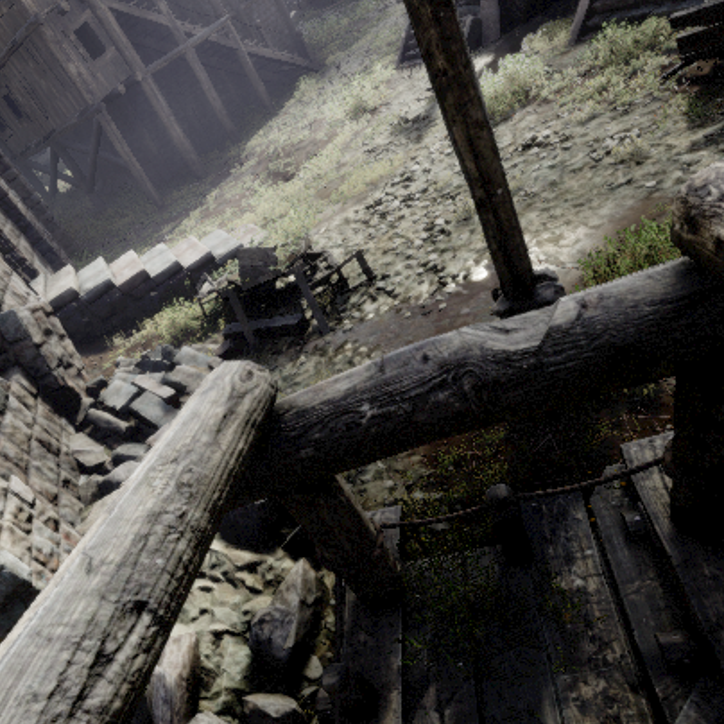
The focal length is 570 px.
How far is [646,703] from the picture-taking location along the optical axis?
136 inches

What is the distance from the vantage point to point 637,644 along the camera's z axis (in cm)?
369

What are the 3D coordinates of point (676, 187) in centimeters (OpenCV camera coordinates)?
(392, -213, 801)

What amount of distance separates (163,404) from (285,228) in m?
6.27

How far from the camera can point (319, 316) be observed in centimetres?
924

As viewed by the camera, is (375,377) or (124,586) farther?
(375,377)

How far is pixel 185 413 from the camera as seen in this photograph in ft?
8.18

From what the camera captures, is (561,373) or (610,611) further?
(610,611)

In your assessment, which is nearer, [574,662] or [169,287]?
[574,662]

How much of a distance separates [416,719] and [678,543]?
215cm

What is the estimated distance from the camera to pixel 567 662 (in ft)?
12.4

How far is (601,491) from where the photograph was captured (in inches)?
191

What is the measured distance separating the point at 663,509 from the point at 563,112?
9232 millimetres

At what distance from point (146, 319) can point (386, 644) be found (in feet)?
33.5

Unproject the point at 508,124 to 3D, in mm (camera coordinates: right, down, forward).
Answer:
(2788, -4556, 12317)

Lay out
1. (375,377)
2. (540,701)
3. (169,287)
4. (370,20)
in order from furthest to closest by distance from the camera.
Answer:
(370,20) → (169,287) → (540,701) → (375,377)

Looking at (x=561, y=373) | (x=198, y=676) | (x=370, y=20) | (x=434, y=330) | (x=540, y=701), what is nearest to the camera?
(x=561, y=373)

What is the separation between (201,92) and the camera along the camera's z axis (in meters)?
26.0

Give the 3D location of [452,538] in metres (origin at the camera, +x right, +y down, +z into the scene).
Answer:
(0.80, 1.62, 5.10)

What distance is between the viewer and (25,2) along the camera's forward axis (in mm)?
19147

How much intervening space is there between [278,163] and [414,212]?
10.4 meters

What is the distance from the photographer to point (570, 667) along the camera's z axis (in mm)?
3757

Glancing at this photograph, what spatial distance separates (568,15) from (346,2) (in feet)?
85.9
